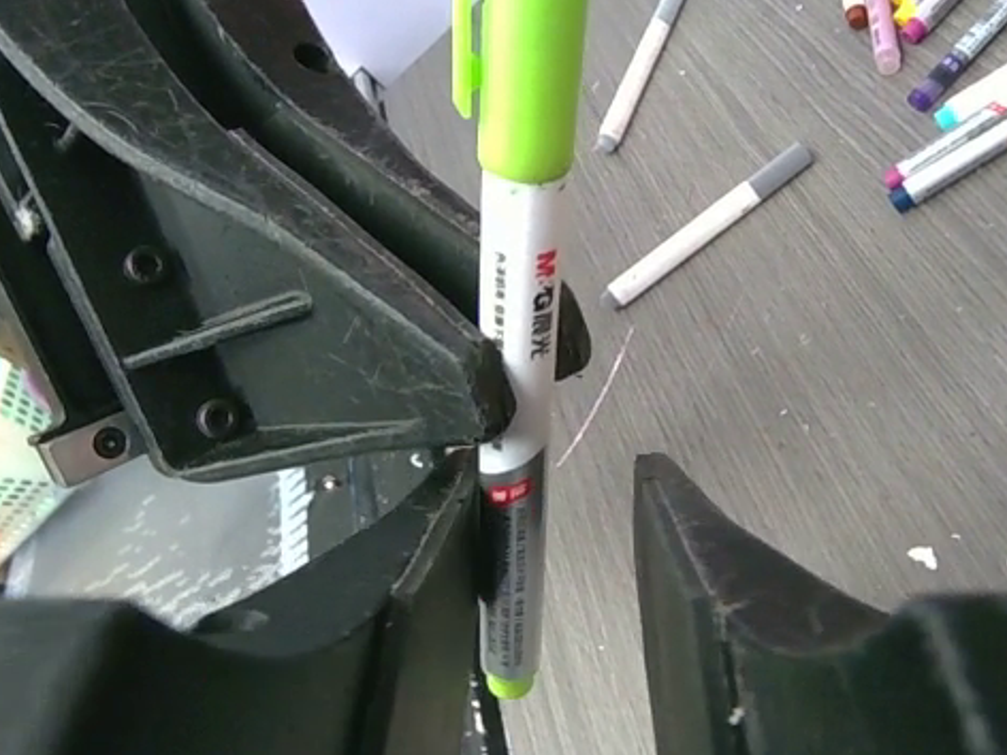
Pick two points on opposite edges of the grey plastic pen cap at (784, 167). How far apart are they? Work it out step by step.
Physical span ≈ 3.2 cm
Opposite edges: (753, 191), (808, 150)
Apparent span = √((808 − 753)² + (191 − 150)²) = 69 px
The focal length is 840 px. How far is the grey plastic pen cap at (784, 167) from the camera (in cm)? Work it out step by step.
Distance = focal length × physical span ÷ apparent span = 840 × 3.2 ÷ 69 = 39.0 cm
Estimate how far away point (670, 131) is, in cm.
47.2
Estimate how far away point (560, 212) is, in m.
0.099
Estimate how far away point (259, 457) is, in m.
0.141
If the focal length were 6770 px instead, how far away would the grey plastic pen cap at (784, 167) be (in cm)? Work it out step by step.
Distance = focal length × physical span ÷ apparent span = 6770 × 3.2 ÷ 69 = 314.0 cm
